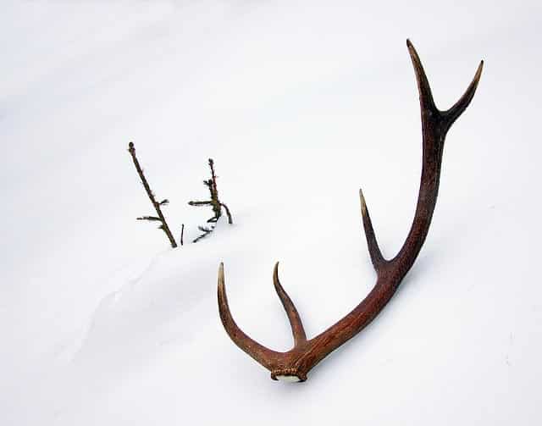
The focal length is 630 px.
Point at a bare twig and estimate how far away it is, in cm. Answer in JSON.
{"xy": [152, 199], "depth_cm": 155.4}
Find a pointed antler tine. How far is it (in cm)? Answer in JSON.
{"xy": [238, 333], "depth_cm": 117.1}
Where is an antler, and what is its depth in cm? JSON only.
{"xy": [383, 266], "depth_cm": 121.9}
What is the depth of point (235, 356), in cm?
123.4
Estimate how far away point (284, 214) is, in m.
1.589
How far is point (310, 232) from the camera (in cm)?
148.5
